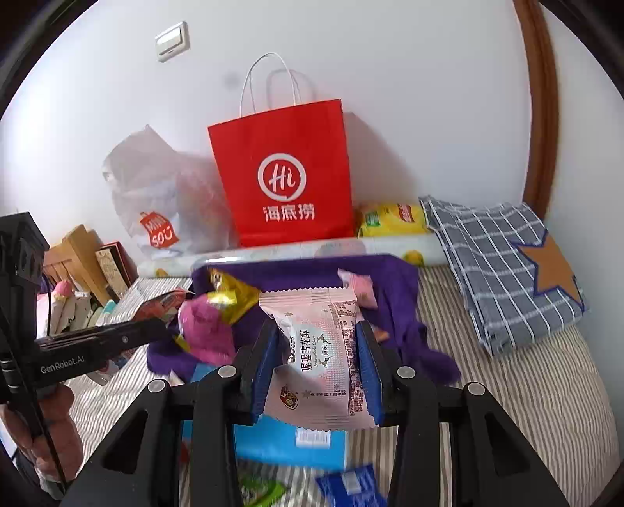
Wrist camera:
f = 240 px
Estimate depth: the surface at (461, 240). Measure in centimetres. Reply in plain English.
That's 31.2cm.
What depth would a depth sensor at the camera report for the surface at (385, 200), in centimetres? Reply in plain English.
I'd say 49.3cm.
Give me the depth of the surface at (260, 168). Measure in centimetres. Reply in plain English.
That's 37.1cm.
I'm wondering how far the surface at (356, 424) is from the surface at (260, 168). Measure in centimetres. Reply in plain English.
Roughly 38.1cm in a straight line.
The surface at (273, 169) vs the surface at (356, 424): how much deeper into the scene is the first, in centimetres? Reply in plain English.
By about 27.2cm.
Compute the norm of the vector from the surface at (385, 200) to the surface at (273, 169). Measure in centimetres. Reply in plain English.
Roughly 25.4cm.
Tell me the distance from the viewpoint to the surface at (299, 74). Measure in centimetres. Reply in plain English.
Maybe 34.5cm.
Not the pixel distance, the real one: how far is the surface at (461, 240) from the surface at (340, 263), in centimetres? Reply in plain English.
Looks like 19.2cm.
